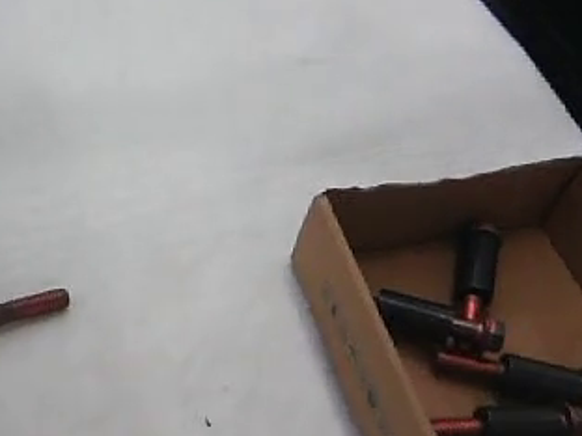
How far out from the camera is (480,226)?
0.457m

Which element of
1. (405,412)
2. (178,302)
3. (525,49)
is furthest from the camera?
(525,49)

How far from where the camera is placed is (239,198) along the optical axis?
453 millimetres

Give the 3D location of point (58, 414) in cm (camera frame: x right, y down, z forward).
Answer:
(-9.4, 8.0, 36.3)

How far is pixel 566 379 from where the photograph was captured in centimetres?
41.0

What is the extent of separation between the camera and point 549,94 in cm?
55.4

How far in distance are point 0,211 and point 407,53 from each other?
261 millimetres

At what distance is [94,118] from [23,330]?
0.426 feet

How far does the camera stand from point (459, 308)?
42.9cm

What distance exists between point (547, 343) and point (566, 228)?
6.5cm

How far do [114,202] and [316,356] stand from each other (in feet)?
0.399

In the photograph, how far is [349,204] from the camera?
413 millimetres

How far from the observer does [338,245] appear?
38.7cm

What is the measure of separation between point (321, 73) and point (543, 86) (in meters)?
0.136

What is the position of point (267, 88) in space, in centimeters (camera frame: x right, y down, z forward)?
(-1.3, -7.1, 50.5)

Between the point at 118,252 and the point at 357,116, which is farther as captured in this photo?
the point at 357,116

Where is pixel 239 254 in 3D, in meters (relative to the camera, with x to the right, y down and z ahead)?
(-0.024, 0.017, 0.433)

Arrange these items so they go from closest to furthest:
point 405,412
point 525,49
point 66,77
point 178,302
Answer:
point 405,412
point 178,302
point 66,77
point 525,49

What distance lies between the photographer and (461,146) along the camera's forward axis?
1.680ft

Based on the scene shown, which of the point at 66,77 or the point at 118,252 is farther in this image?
the point at 66,77

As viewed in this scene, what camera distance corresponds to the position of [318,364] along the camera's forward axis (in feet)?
1.335

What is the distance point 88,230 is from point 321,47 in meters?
0.191

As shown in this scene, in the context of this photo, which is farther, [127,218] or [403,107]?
[403,107]
